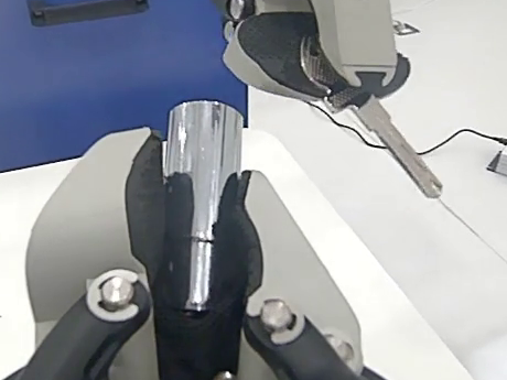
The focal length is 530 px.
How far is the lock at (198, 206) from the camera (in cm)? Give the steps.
True span ~ 4.9 cm
Opposite edges: (192, 309), (205, 100)
Apparent span = sqrt((205 - 192)**2 + (309 - 100)**2) = 209 px
Distance from the camera = focal length * true span / apparent span = 530 * 4.9 / 209 = 12.4 cm
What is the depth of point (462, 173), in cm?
161.4
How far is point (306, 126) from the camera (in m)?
1.886
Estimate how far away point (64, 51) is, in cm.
64.9
